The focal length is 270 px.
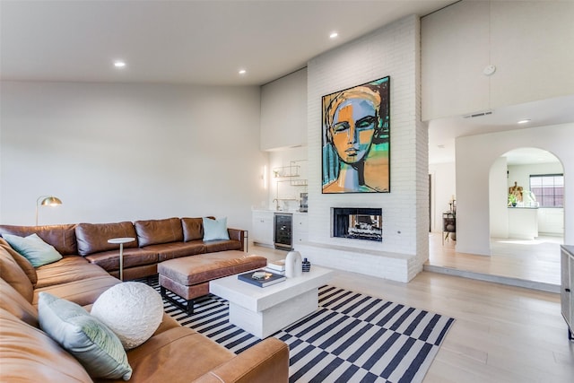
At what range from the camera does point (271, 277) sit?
2.64 meters

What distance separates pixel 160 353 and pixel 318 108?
483 cm

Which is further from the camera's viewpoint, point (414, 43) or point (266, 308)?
point (414, 43)

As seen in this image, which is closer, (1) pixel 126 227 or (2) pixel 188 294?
(2) pixel 188 294

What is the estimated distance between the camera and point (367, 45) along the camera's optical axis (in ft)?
15.4

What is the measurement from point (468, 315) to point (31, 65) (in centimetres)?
633

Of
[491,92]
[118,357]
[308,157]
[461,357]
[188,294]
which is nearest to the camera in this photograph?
[118,357]

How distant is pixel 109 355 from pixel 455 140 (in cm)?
625

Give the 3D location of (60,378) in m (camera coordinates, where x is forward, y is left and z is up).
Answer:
(0.80, 0.66, -0.54)

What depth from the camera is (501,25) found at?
12.1 feet

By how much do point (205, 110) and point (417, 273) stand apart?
5117 mm

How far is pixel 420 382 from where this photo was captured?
1817 mm

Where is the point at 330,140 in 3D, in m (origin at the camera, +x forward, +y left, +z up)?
(5.11, -0.81, 0.95)

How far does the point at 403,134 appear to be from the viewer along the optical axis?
4.32m

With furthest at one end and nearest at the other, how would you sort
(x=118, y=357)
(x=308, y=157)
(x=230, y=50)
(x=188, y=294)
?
1. (x=308, y=157)
2. (x=230, y=50)
3. (x=188, y=294)
4. (x=118, y=357)

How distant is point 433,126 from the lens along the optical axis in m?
4.68

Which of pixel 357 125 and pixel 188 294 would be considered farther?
pixel 357 125

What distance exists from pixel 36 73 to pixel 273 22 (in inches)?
142

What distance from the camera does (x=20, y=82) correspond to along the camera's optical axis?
424 cm

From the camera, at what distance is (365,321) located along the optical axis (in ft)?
8.80

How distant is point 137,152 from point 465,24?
575cm

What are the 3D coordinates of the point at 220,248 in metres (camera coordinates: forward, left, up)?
(4.62, 1.13, -0.97)

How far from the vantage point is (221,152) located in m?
6.18
